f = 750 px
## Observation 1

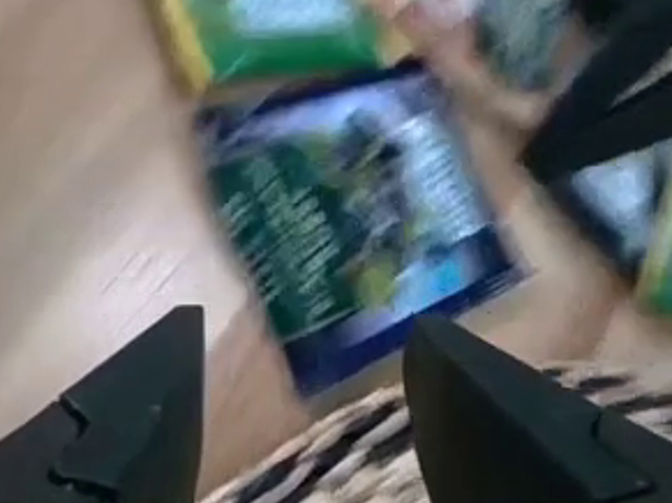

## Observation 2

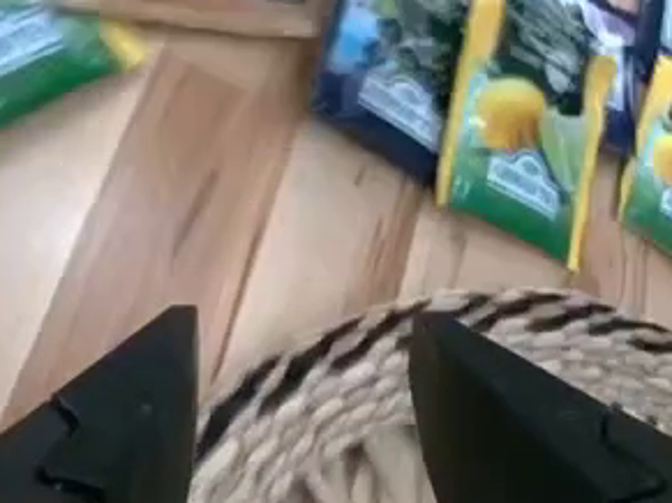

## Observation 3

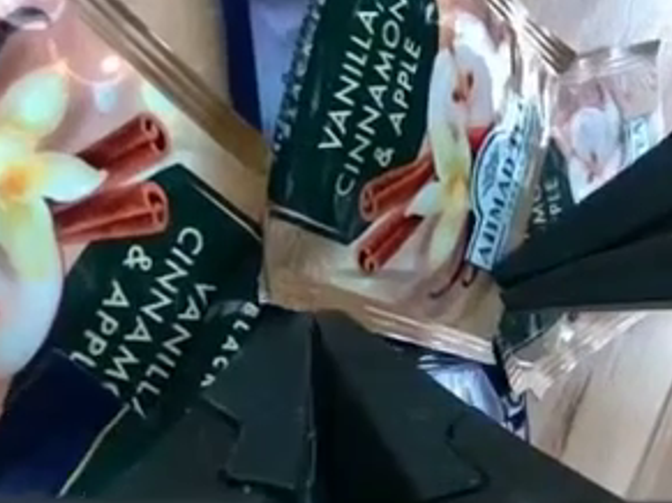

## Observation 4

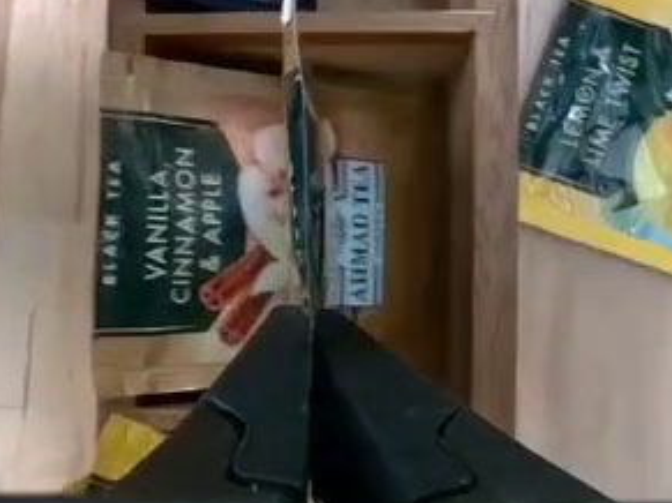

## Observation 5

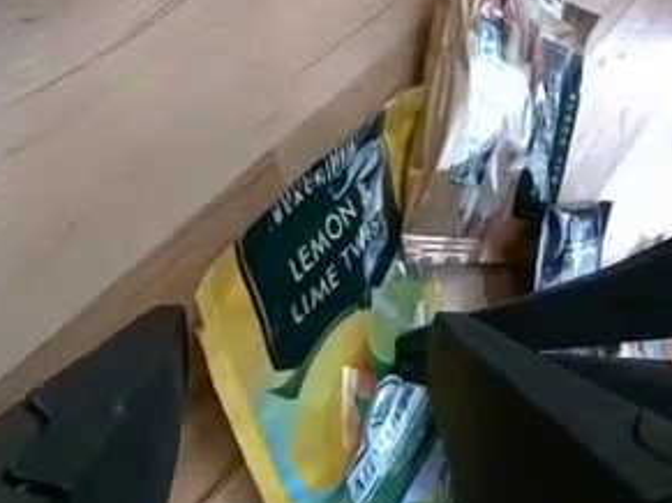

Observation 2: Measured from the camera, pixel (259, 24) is 203 mm away.
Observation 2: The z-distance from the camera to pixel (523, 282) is 237 mm.
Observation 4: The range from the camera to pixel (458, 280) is 150 mm.
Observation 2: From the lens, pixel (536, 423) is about 74 mm away.
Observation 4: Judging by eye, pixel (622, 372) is 189 mm from the camera.
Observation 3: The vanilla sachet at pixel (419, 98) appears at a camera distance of 114 mm.
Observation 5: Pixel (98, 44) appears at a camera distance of 86 mm.
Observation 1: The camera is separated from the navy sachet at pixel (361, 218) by 172 mm.
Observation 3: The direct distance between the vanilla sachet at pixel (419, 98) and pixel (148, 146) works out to 42 mm.
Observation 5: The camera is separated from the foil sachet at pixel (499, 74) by 150 mm.
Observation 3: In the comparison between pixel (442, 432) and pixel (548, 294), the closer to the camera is pixel (442, 432).
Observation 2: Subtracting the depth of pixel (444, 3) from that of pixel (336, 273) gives -39 mm.
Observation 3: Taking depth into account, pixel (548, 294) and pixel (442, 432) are 68 mm apart.
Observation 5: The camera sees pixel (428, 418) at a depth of 153 mm.
